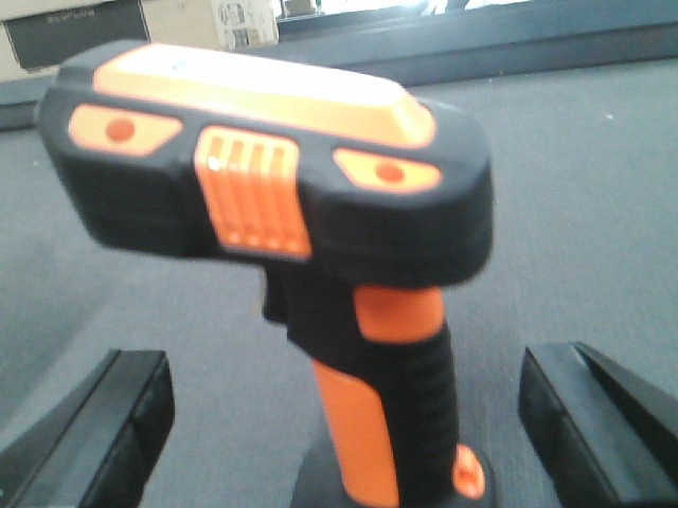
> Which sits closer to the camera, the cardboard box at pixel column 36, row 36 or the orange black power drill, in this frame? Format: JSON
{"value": "orange black power drill"}
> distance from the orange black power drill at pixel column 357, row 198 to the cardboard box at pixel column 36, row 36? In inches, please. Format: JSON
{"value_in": 34.2}
